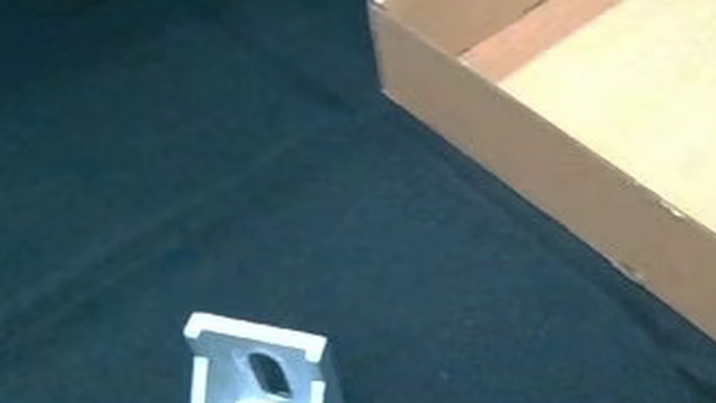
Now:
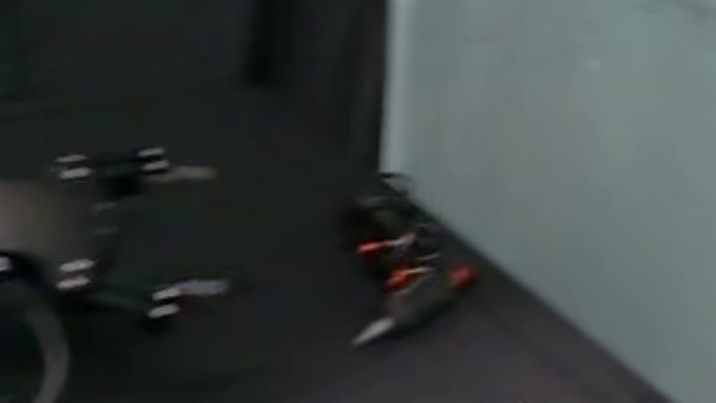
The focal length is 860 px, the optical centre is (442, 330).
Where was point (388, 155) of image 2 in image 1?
out of view
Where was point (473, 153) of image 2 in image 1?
out of view
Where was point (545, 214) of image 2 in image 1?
out of view
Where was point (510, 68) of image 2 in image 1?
out of view
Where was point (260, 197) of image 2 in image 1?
out of view
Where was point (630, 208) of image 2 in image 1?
out of view
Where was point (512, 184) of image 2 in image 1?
out of view
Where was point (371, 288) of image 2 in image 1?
out of view
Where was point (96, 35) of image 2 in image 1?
out of view
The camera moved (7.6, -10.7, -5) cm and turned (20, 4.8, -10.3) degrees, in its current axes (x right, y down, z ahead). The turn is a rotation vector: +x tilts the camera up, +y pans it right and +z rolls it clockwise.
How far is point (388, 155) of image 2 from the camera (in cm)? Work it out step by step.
In image 1: out of view, so can't triangulate
Depth by eye ≈ 121.1 cm
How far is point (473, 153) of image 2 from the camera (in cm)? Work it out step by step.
In image 1: out of view, so can't triangulate
Depth by eye ≈ 109.6 cm
